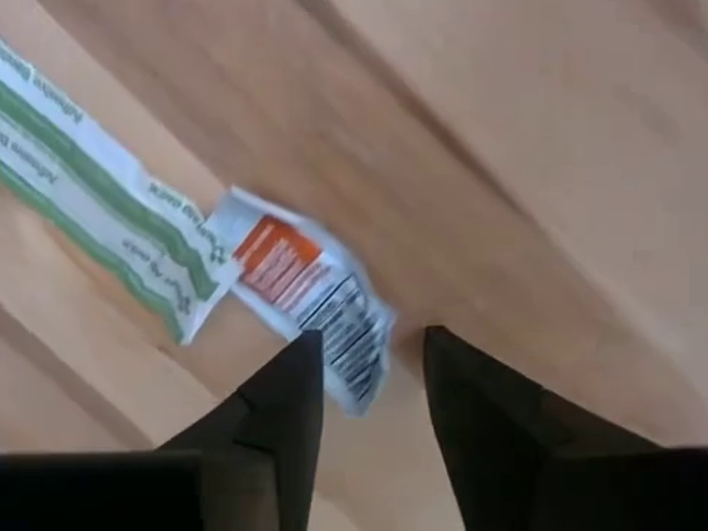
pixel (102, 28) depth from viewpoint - 90 millimeters.
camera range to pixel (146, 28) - 88 millimeters.
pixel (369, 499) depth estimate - 127 millimeters.
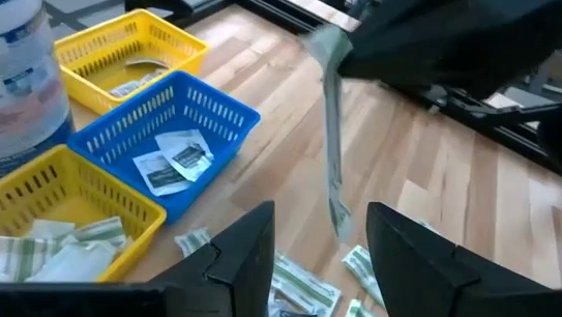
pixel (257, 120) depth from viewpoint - 363 millimeters.
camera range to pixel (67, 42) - 369 millimeters.
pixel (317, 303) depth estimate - 305 millimeters.
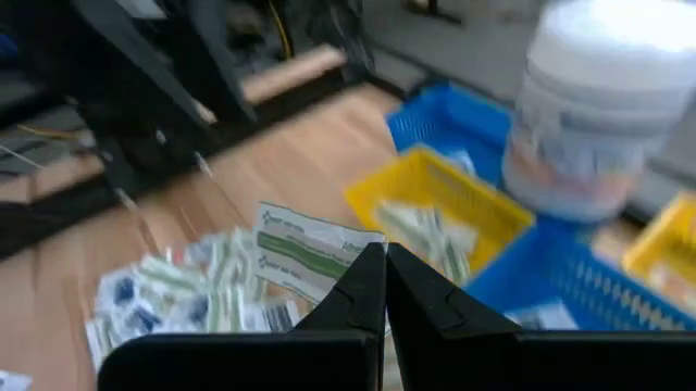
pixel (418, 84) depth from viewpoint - 544 millimeters.
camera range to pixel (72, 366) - 320 millimeters.
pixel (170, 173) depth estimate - 487 millimeters.
